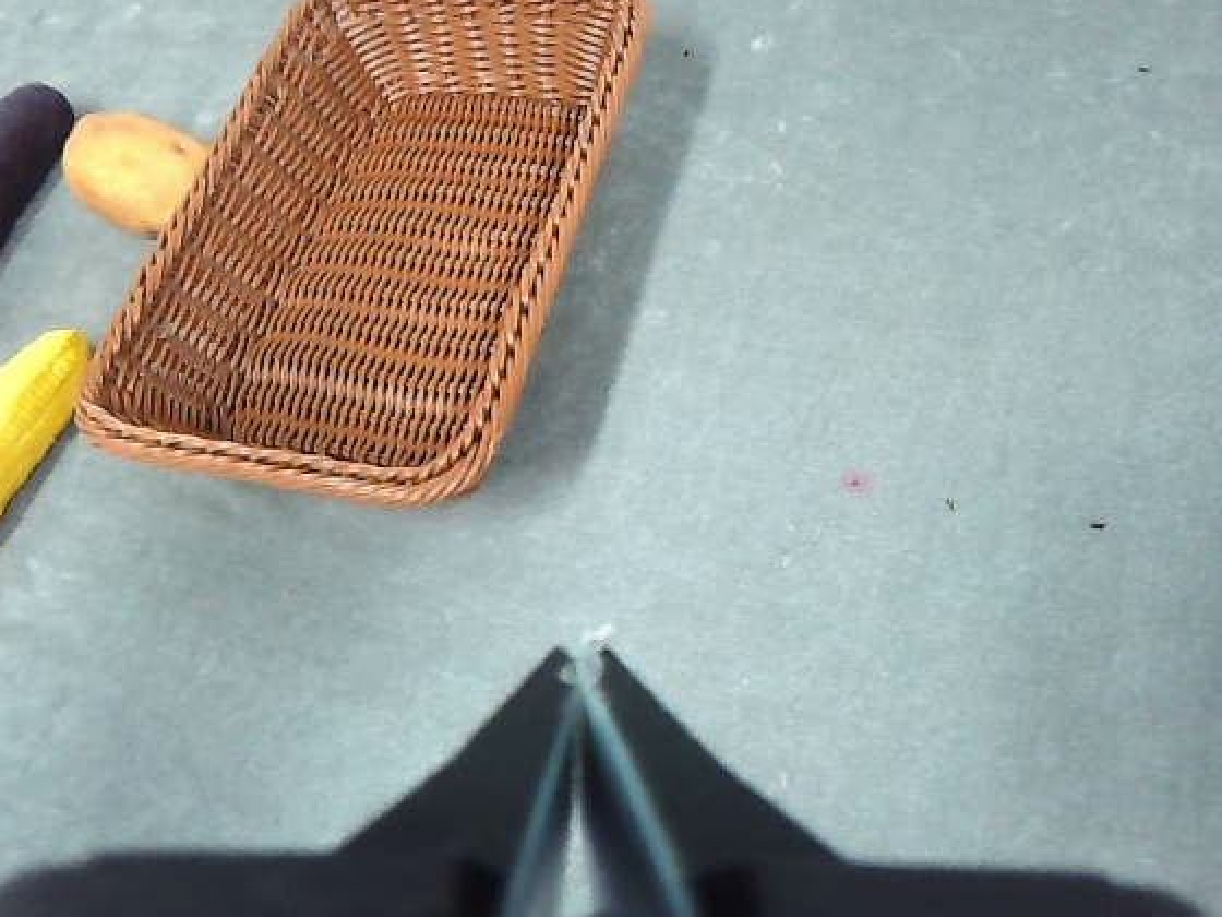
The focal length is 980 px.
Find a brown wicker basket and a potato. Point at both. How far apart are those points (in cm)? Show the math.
Brown wicker basket: at (326, 328), depth ≈ 47.1 cm
Potato: at (132, 164), depth ≈ 49.3 cm
Offset in the image plane ≈ 13.3 cm
Depth offset = 49.3 - 47.1 = 2.2 cm
Distance = √(offset in the image plane² + depth offset²) = √(13.3² + 2.2²) = 13.5 cm
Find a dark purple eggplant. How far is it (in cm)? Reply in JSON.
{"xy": [16, 143], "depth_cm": 54.8}
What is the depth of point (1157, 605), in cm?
36.0
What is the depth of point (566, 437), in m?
0.431
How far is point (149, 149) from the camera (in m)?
0.495
